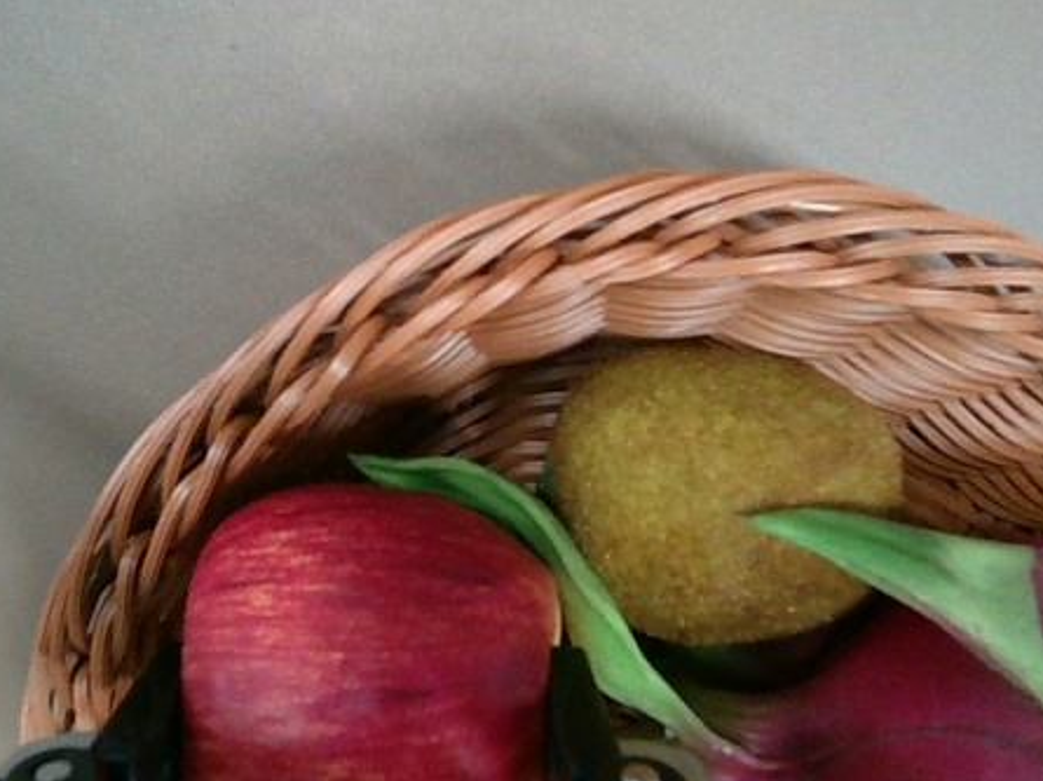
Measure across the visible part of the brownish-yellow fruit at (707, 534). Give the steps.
True span ≈ 5.8 cm
Endpoints: (670, 654), (764, 354)
Apparent span = √((764 - 670)² + (654 - 354)²) = 314 px
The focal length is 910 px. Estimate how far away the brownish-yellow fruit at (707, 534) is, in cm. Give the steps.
Depth = focal length · true span / apparent span = 910 · 5.8 / 314 = 16.8 cm
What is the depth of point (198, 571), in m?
0.15
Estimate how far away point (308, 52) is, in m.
0.20
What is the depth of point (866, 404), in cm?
16.8
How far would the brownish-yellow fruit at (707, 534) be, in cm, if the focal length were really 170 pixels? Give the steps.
Depth = focal length · true span / apparent span = 170 · 5.8 / 314 = 3.1 cm
